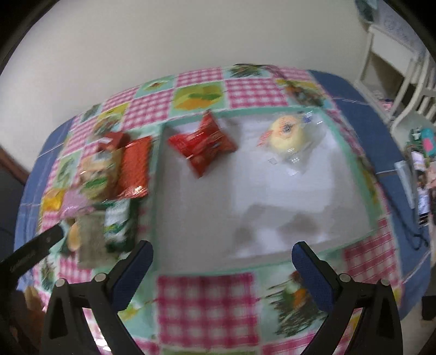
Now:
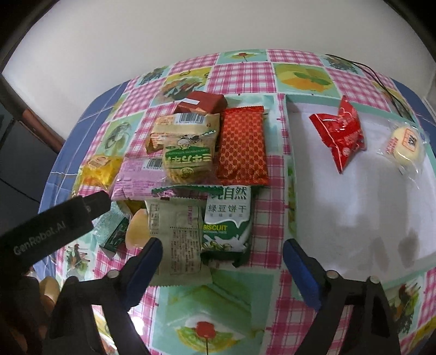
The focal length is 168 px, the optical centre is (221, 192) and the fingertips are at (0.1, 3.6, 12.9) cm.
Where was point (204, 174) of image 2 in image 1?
[107, 194]
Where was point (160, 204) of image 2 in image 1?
[83, 218]
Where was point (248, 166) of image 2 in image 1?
[133, 185]
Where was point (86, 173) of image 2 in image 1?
[46, 203]
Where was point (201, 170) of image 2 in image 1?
[102, 193]
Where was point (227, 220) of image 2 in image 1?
[114, 223]
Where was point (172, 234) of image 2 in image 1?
[90, 236]
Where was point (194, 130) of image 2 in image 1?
[103, 165]
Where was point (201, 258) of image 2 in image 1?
[105, 249]
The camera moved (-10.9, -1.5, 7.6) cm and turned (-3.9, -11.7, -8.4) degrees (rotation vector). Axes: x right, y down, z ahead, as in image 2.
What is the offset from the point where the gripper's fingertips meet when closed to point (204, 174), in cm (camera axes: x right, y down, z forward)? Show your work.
In image 1: (107, 194)
Lens distortion: too large to triangulate
Depth ≈ 15.3 cm
Right of the camera = (x − centre x) × depth ÷ focal length = (204 − 221) × 15.3 ÷ 168 = -1.5 cm
Down from the camera = (y − centre y) × depth ÷ focal length = (174 − 192) × 15.3 ÷ 168 = -1.6 cm
From the fingertips = (right, down, depth) − fingertips = (-1.5, -1.6, 15.3) − (0.1, 3.6, 12.9) = (-1.6, -5.2, 2.4) cm
Is that point where the fingertips would close? no
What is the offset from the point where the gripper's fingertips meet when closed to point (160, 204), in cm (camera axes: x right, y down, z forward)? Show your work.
In image 1: (83, 218)
Lens distortion: too large to triangulate
Depth ≈ 15.2 cm
Right of the camera ≈ -5.7 cm
Down from the camera ≈ 1.1 cm
From the fingertips = (right, down, depth) − fingertips = (-5.7, 1.1, 15.2) − (0.1, 3.6, 12.9) = (-5.8, -2.5, 2.3) cm
Is that point where the fingertips would close? no
